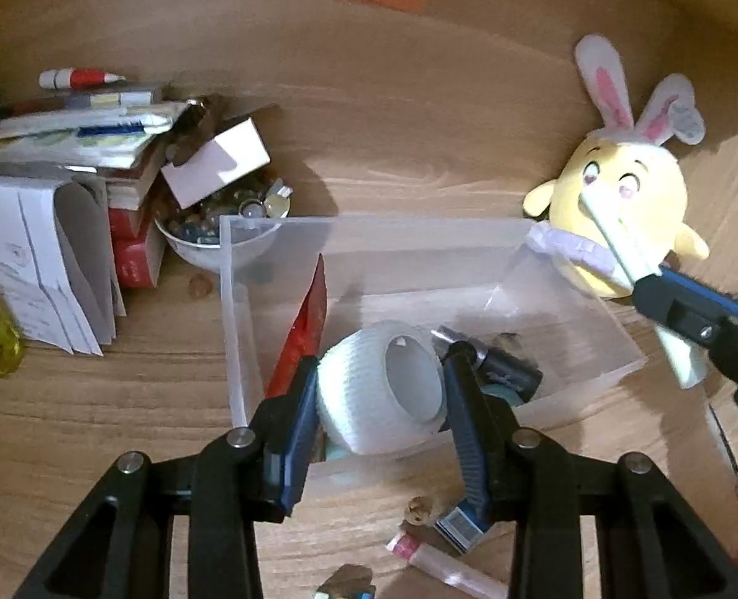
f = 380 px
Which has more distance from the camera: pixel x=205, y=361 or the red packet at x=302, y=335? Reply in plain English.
Checking the red packet at x=302, y=335 against pixel x=205, y=361, the farther from the camera turns out to be pixel x=205, y=361.

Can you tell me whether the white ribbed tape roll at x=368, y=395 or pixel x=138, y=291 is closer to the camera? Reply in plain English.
In the comparison between the white ribbed tape roll at x=368, y=395 and pixel x=138, y=291, the closer to the camera is the white ribbed tape roll at x=368, y=395.

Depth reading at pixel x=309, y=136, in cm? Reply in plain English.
In this image, the depth of pixel x=309, y=136 is roughly 31.0 cm.

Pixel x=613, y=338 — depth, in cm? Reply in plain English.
Pixel x=613, y=338 lies at roughly 24.0 cm from the camera.

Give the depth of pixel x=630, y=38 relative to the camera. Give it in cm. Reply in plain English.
Pixel x=630, y=38 sits 27.4 cm from the camera.

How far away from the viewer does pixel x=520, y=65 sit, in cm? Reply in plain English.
From the lens, pixel x=520, y=65 is about 29.5 cm away.

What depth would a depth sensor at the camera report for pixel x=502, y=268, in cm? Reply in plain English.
The estimated depth of pixel x=502, y=268 from the camera is 34.4 cm.

